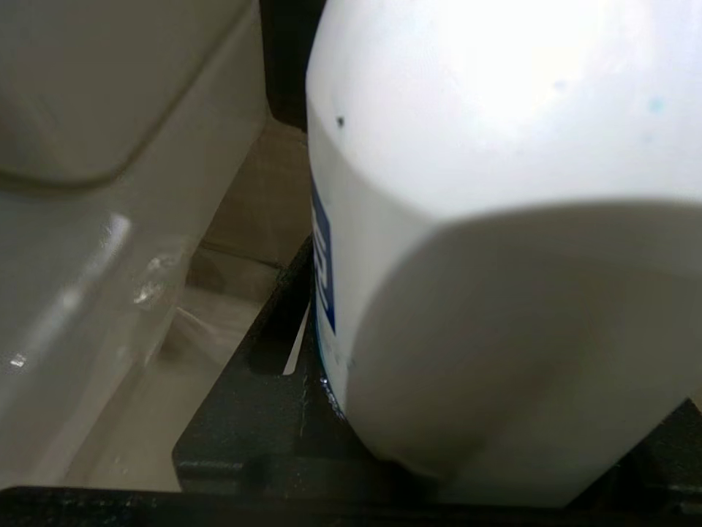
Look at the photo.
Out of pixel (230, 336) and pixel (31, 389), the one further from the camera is pixel (230, 336).
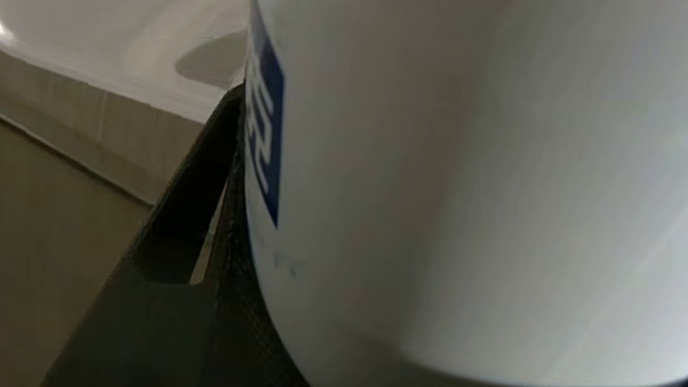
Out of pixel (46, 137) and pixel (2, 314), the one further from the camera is pixel (2, 314).
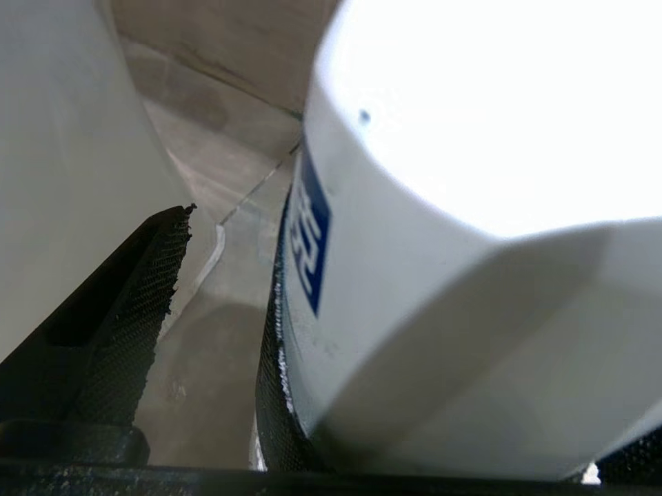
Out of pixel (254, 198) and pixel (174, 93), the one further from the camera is pixel (174, 93).
